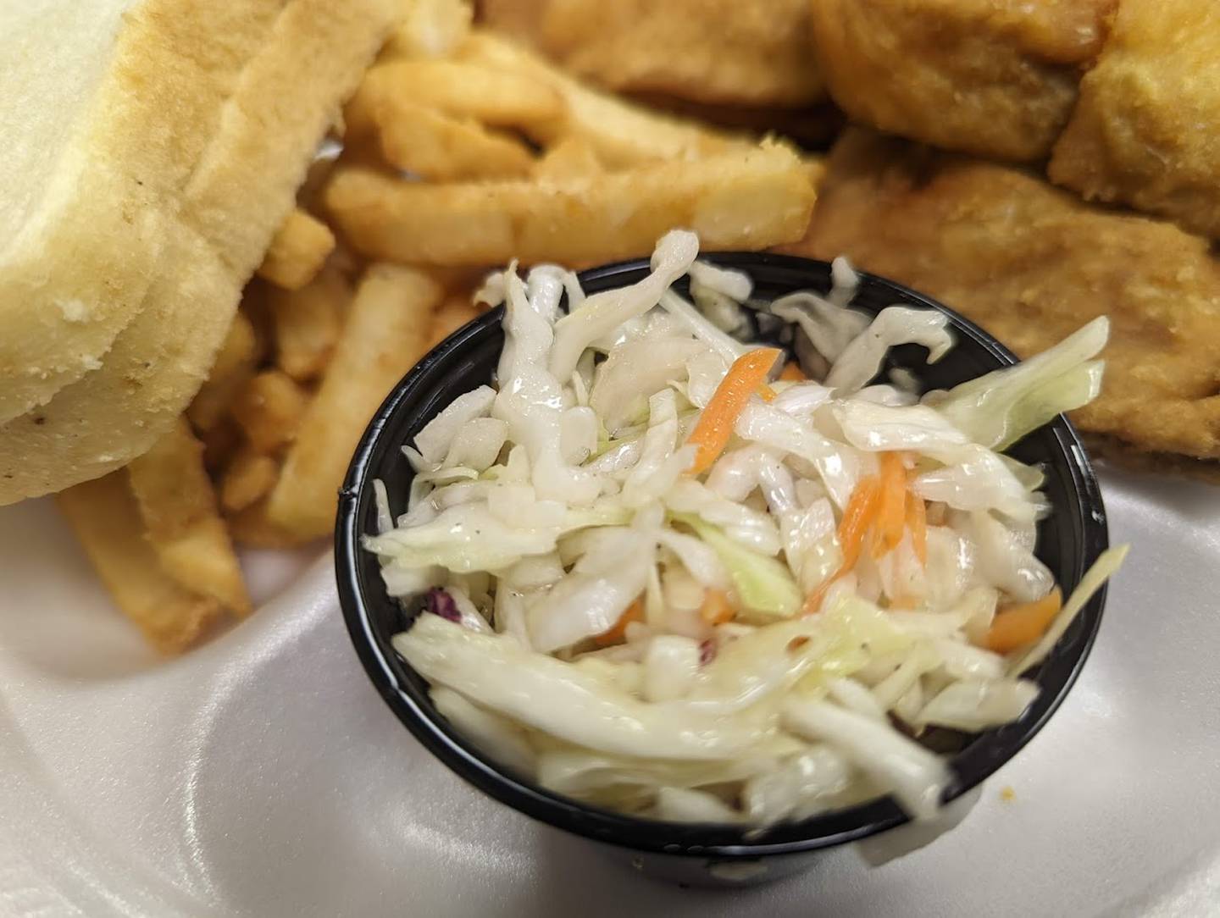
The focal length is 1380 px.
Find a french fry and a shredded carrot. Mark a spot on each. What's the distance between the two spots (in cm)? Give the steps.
French fry: pixel (577, 212), depth ≈ 16.6 cm
Shredded carrot: pixel (851, 534), depth ≈ 12.8 cm
Gap across the image ≈ 4.5 cm
Depth gap = 16.6 − 12.8 = 3.8 cm
Total distance = √(gap across the image² + depth gap²) = √(4.5² + 3.8²) = 5.9 cm
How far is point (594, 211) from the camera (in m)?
0.166
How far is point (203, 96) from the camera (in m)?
0.158
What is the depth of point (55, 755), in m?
0.152
